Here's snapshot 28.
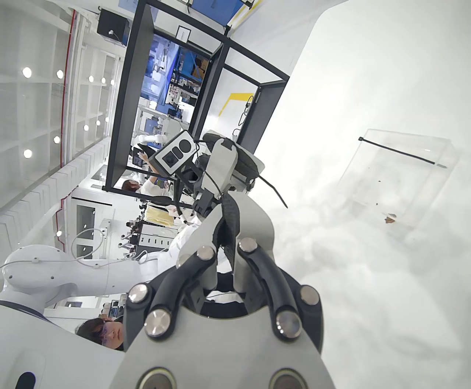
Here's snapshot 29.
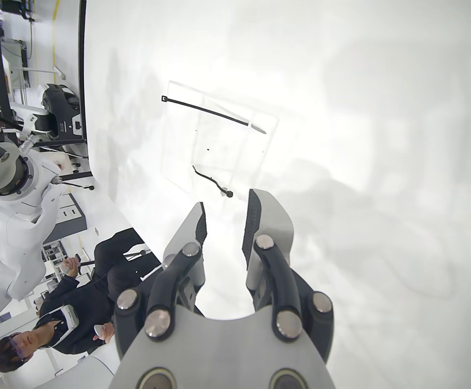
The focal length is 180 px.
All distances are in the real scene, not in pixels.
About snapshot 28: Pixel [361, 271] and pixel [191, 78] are 2747 mm apart.
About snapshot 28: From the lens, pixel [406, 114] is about 220 mm away.
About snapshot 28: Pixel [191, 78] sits 2363 mm from the camera.
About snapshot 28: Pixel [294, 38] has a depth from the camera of 1606 mm.
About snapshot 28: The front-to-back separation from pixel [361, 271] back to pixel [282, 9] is 1751 mm.
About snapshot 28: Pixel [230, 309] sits 998 mm from the camera.
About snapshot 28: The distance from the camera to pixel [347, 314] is 230 mm.
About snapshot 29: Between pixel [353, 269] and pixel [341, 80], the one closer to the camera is pixel [341, 80].
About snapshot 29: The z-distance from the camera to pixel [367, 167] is 116 mm.
